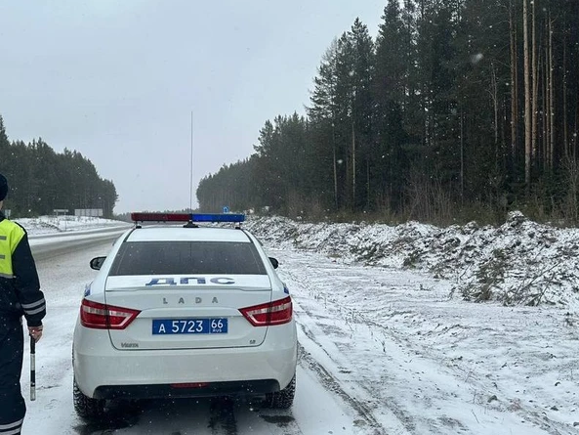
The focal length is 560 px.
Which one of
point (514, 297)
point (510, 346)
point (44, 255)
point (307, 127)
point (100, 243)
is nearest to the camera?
point (510, 346)

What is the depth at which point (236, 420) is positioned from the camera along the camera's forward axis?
15.8 ft

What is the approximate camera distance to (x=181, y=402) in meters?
5.39

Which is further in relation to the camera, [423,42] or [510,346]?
[423,42]

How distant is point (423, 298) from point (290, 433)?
7.52m

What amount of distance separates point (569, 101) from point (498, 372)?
3482 cm

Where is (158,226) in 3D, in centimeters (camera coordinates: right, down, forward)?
(-148, 10, 635)

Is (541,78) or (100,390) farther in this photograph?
(541,78)

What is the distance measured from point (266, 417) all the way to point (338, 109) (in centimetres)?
4707

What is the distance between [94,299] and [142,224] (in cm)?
260

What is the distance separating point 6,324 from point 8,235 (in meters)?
0.63

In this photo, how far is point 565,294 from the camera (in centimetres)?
1001

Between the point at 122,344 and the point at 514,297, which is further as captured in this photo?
the point at 514,297

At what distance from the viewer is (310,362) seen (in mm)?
6736

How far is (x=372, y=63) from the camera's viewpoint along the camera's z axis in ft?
156

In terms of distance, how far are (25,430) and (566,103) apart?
37.8 metres

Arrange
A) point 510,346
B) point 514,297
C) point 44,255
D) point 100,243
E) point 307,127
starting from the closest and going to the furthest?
1. point 510,346
2. point 514,297
3. point 44,255
4. point 100,243
5. point 307,127

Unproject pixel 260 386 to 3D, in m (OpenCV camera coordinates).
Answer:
(-0.23, 1.34, 4.39)

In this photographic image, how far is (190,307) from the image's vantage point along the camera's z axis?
4289 mm

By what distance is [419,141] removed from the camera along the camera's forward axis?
138 feet

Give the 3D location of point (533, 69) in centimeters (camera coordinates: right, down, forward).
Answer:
(1129, -680, 2653)

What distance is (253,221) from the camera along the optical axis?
64291 millimetres

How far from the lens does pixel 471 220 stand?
2005 cm
